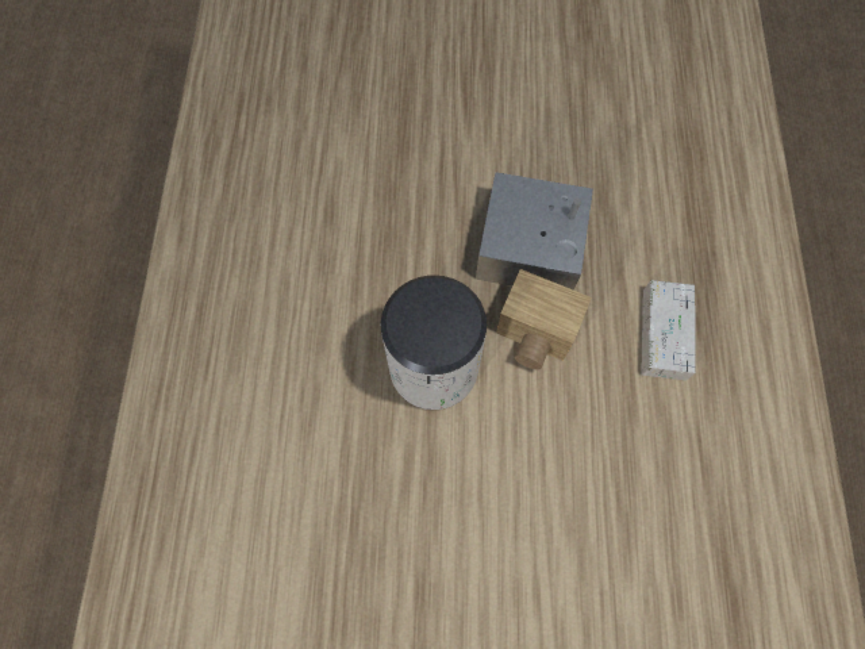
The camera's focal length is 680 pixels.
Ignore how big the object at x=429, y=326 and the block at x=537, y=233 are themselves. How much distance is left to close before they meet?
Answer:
Approx. 52 millimeters
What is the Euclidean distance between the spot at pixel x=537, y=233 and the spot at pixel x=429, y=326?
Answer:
Approx. 152 millimeters
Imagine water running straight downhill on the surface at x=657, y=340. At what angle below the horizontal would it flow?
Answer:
Approx. 2°
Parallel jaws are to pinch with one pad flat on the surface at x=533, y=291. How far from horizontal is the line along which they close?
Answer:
Approx. 90°
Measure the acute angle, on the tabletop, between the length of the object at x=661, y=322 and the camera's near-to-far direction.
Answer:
Approx. 8°
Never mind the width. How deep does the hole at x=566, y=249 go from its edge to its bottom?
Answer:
Approx. 5 millimeters
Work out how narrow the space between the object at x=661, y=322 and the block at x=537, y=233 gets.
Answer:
Approx. 61 millimeters
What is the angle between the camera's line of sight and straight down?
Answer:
Approx. 21°
